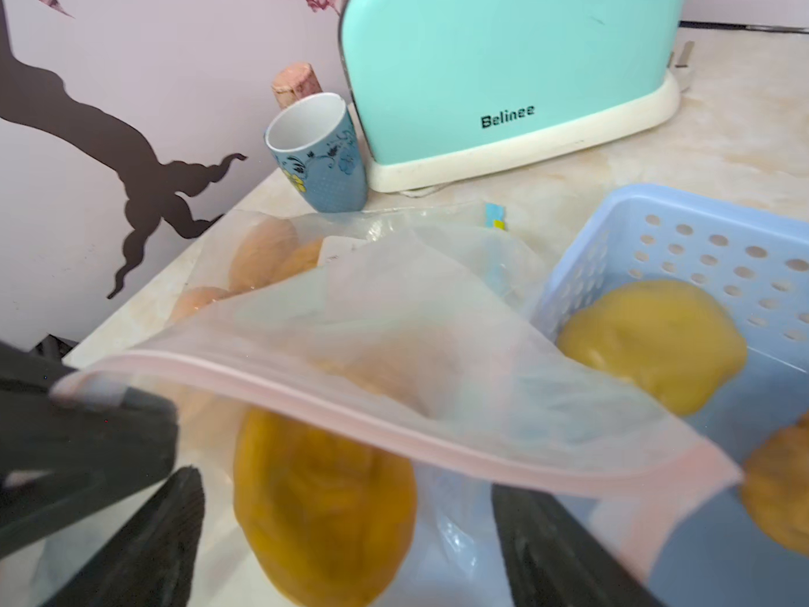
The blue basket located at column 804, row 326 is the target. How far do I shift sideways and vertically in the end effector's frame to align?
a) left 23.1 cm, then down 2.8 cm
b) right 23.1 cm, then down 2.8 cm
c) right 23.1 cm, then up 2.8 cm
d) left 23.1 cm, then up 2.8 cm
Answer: b
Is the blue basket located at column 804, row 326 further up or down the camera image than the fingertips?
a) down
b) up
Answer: b
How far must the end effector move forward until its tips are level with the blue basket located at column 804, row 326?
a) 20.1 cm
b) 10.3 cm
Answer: b
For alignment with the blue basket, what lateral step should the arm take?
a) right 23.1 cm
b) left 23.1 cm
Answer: a
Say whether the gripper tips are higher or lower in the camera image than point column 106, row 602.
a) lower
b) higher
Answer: b
